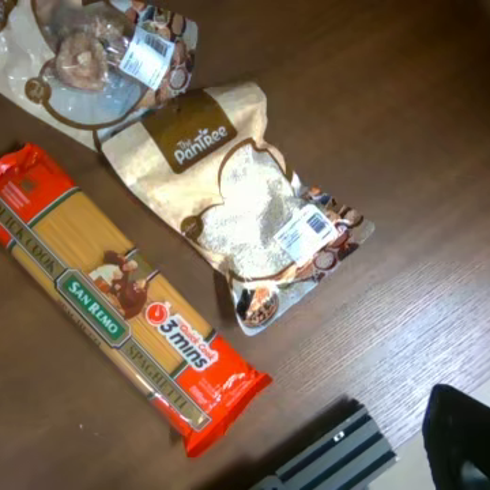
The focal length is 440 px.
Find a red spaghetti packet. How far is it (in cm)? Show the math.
Location: (177, 360)
Edge pixels: (80, 326), (148, 261)
Size in pixels = sqrt((148 - 80)^2 + (326 - 261)^2) = 94 px
Actual size ≈ 8.1 cm
Distance = focal length * actual size / size in pixels = 440 * 8.1 / 94 = 37.9 cm
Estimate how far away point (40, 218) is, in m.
0.384
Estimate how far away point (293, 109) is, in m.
0.448
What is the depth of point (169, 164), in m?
0.413
